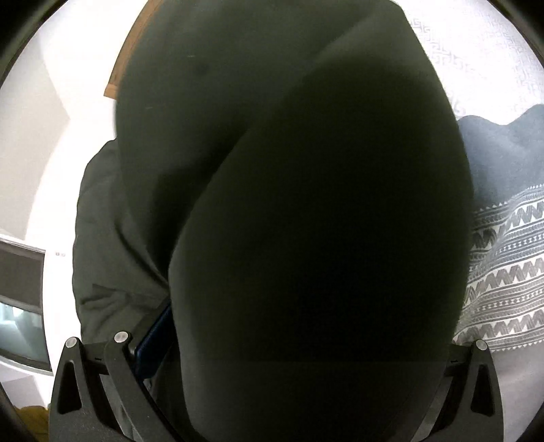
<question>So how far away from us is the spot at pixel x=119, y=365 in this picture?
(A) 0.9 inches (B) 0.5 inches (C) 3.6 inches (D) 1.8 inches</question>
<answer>D</answer>
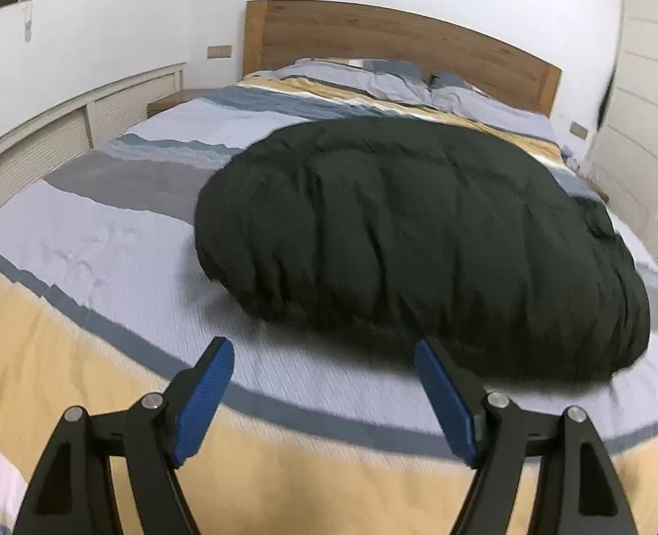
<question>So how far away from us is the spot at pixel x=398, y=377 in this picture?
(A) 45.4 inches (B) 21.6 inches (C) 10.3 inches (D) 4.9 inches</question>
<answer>C</answer>
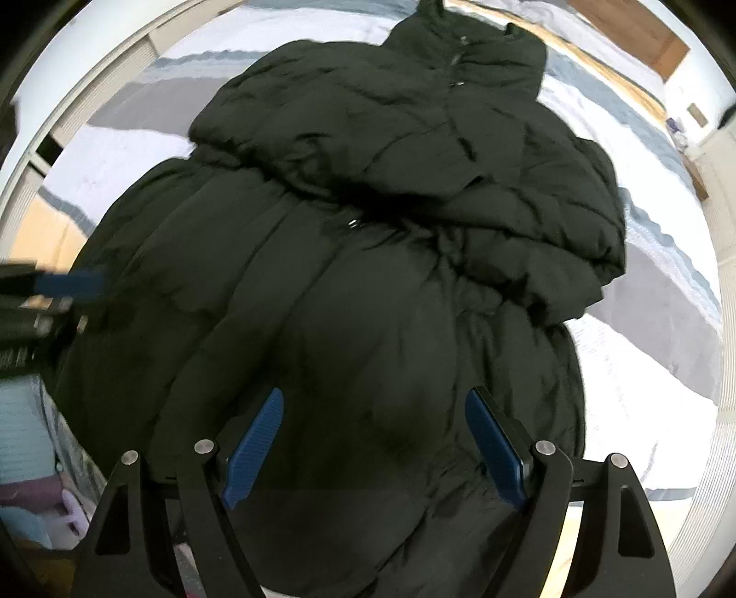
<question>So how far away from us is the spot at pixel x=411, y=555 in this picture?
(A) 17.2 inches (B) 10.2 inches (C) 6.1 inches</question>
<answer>C</answer>
